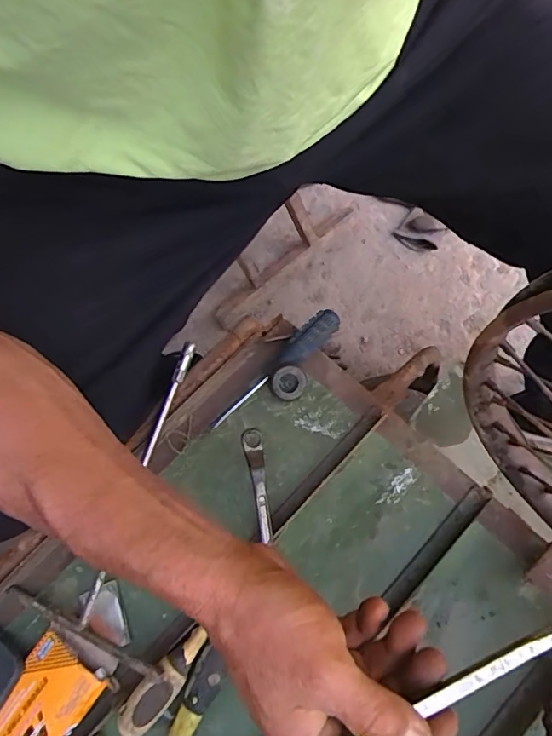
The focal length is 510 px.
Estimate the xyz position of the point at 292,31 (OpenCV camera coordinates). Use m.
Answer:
(0.008, -0.158, 0.239)

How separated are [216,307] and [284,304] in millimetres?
118

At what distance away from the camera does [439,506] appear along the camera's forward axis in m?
0.483

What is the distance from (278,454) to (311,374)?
0.301ft

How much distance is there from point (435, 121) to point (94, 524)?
426 mm

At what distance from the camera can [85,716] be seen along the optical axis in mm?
455

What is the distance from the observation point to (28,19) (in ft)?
0.685

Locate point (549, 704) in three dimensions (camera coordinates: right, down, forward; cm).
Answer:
(20.2, 24.8, 37.5)

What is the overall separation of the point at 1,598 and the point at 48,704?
11.4 cm

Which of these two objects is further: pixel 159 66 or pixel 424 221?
pixel 424 221

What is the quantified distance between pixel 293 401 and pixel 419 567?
200mm

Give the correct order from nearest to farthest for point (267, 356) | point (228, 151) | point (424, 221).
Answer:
point (228, 151) < point (267, 356) < point (424, 221)

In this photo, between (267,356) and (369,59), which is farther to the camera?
(267,356)

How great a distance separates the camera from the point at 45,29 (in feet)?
0.702

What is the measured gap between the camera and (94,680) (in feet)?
1.512

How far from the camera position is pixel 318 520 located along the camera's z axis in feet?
1.640

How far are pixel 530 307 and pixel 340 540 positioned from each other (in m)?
0.285

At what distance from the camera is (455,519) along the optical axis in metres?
0.475

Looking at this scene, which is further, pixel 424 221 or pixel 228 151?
pixel 424 221

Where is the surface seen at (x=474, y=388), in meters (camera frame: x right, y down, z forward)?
(0.179, 0.019, 0.458)

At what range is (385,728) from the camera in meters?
0.225

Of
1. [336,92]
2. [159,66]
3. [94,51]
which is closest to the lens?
[94,51]

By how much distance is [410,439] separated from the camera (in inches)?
19.99
